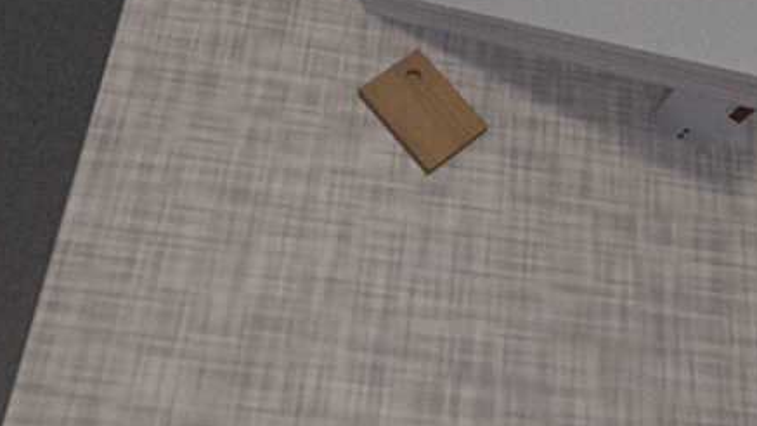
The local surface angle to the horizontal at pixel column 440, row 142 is 0 deg.
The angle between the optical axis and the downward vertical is 18 deg.
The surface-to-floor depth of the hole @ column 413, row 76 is 0.005 metres.
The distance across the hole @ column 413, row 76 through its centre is 0.010 metres.
